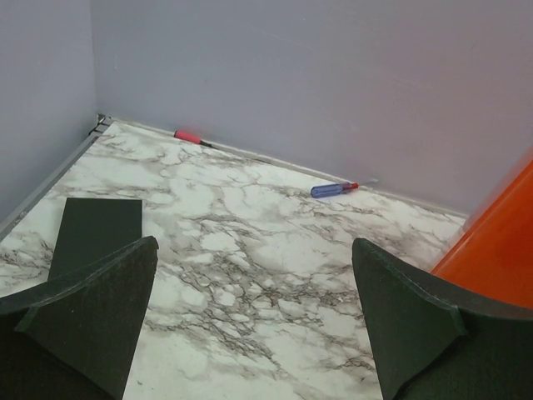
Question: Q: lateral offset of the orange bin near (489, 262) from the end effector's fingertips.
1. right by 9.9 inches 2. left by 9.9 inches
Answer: 1. right by 9.9 inches

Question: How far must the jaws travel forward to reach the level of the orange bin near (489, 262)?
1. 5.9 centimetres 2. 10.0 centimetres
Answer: 2. 10.0 centimetres

